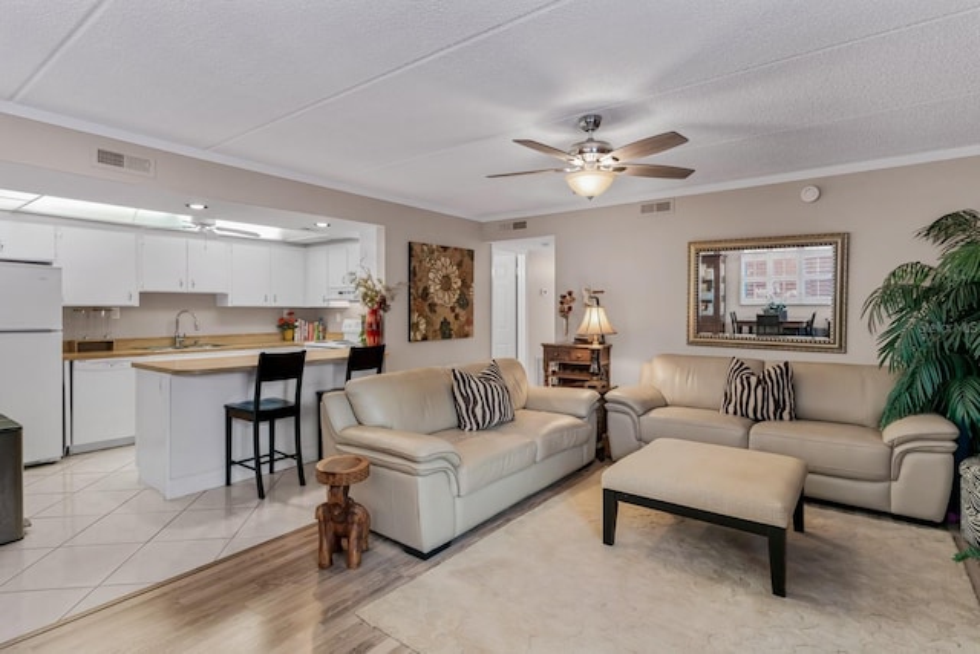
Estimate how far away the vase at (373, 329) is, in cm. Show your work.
Edge pixels: (374, 308), (373, 345)
True size: about 37.2 cm
Size in pixels = sqrt((374 - 373)^2 + (345 - 308)^2) = 37 px
Focal length: about 520 px
Depth = focal length * true size / size in pixels = 520 * 37.2 / 37 = 522.8 cm
